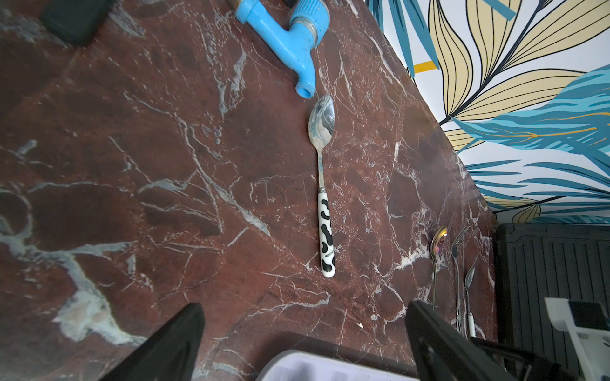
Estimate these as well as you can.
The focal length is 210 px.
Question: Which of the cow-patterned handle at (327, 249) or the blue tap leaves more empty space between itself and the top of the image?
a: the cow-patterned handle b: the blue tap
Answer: a: the cow-patterned handle

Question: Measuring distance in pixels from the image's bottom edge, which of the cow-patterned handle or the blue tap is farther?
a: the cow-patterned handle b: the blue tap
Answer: b: the blue tap

